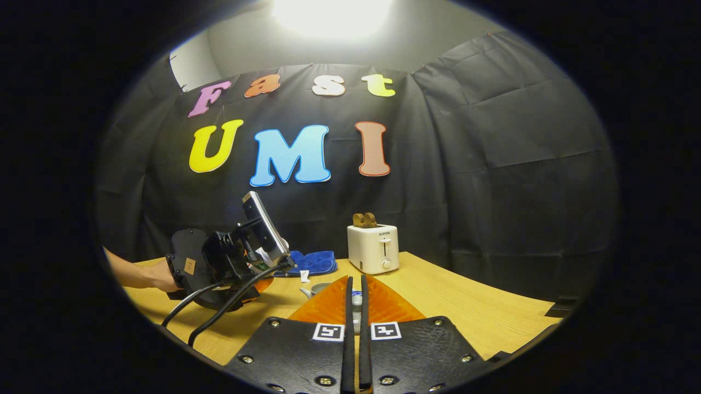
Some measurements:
The distance between the lens and pixel 372,250 is 19.0 inches.
The real-world distance between pixel 317,312 and pixel 342,126 is approximately 34.6 inches.
The depth of pixel 342,126 is 31.6 inches.
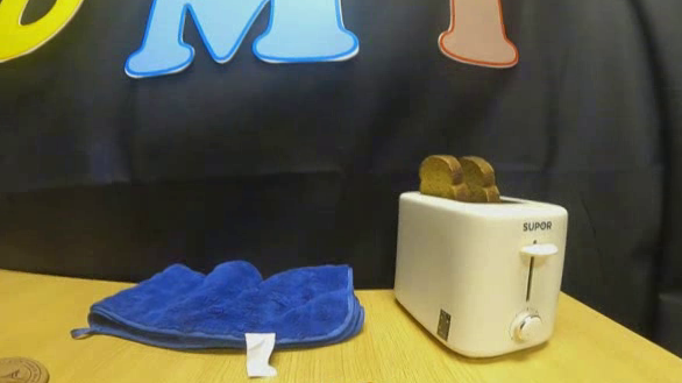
The distance between the lens and pixel 379,100 is 21.1 inches.
The real-world distance between pixel 340,111 and pixel 272,206 is approximately 7.3 inches.
The depth of pixel 340,111 is 20.9 inches.
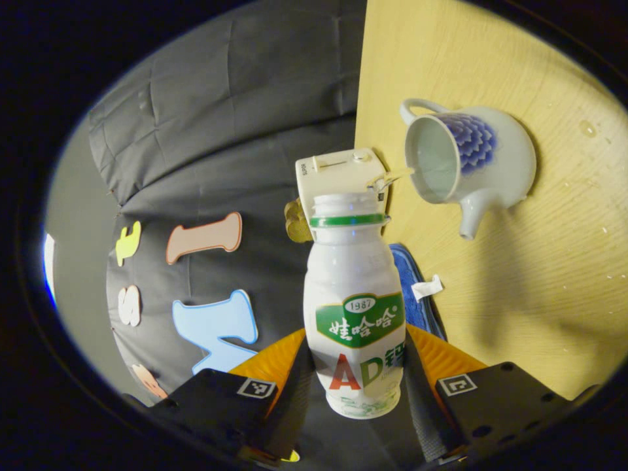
The distance between the lens and pixel 212,226 is 24.4 inches.
The real-world distance between pixel 342,234 and pixel 369,218 is approximately 0.6 inches.
The depth of pixel 279,347 is 4.3 inches.
